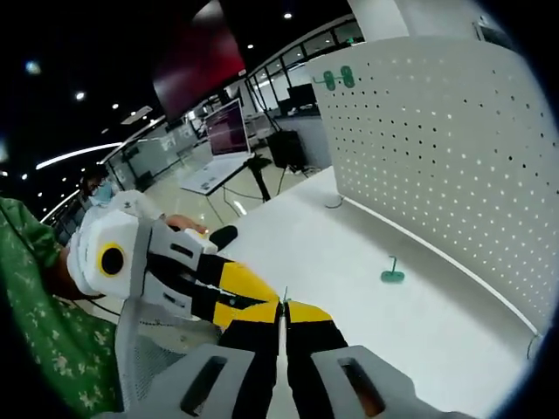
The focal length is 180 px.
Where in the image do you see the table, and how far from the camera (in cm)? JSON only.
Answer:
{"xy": [349, 262], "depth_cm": 33.5}

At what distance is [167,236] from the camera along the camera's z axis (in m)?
0.138

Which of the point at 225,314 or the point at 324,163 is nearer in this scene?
the point at 225,314

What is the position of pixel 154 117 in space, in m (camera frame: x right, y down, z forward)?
(-4.244, -3.267, 4.358)

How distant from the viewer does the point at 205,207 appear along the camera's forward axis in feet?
9.229

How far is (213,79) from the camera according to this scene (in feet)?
1.543

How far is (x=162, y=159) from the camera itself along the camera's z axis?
495.1 centimetres

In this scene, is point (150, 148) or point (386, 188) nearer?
point (386, 188)

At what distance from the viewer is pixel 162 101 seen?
655 millimetres

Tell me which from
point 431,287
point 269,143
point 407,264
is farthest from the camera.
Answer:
point 269,143

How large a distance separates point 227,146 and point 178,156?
5.635 m

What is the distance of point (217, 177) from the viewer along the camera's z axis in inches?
26.31

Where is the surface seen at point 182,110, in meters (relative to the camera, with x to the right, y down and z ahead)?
(-0.453, -0.478, 0.644)

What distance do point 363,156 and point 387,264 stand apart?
220mm

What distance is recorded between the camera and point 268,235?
18.78 inches

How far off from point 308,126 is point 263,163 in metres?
1.407

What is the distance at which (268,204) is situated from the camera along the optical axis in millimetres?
597

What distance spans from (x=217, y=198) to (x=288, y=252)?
2823 millimetres

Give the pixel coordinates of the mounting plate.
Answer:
(454, 148)
